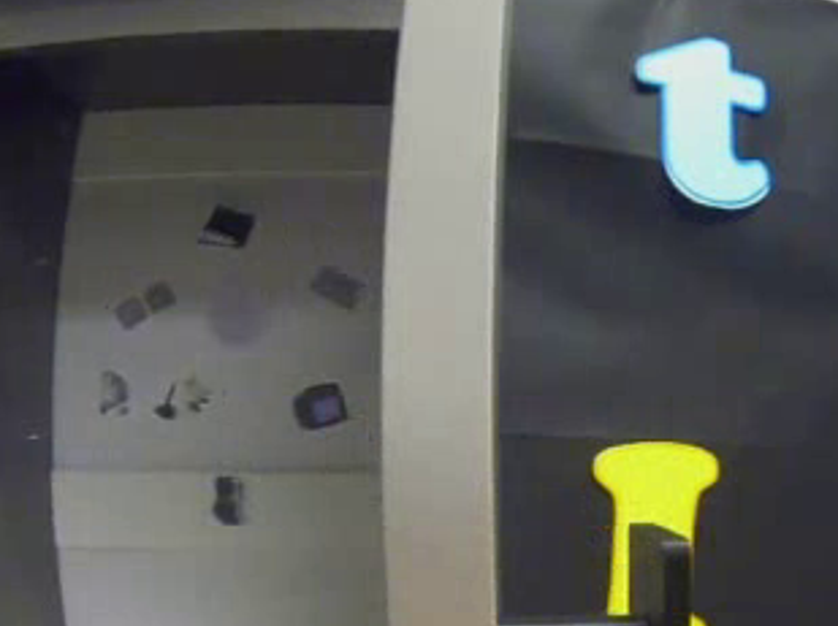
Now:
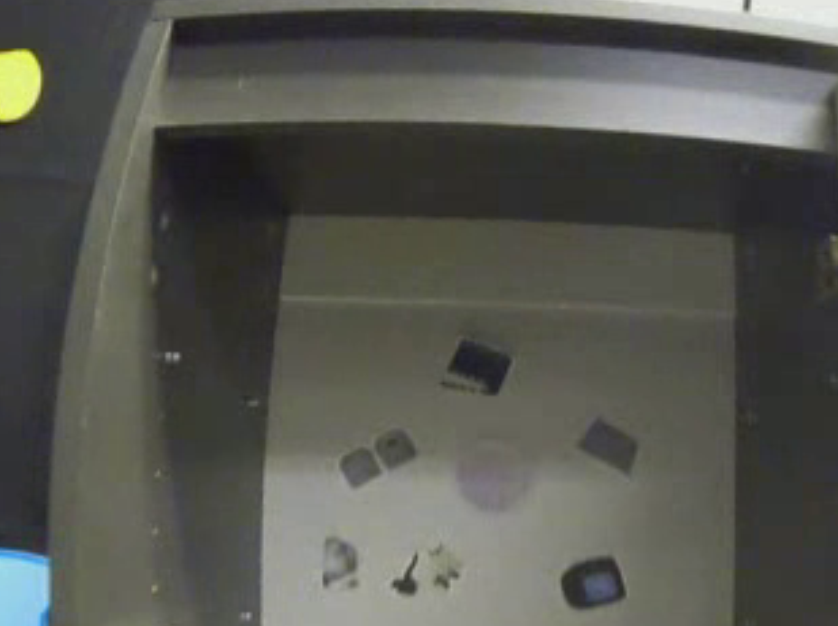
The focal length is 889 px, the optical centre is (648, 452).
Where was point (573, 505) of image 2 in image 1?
[304, 339]
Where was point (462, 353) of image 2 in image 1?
[216, 216]
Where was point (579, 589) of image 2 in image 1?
[308, 411]
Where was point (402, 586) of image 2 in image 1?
[163, 412]
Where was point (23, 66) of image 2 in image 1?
out of view
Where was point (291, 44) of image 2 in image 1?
out of view
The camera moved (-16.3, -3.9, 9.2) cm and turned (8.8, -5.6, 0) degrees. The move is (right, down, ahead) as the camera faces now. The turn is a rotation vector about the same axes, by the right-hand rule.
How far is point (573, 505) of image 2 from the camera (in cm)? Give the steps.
Same point in image 1: (304, 339)
Lens distortion: too large to triangulate
Depth ≈ 63.5 cm
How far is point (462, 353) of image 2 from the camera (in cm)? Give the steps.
Same point in image 1: (216, 216)
Lens distortion: too large to triangulate
Depth ≈ 63.6 cm
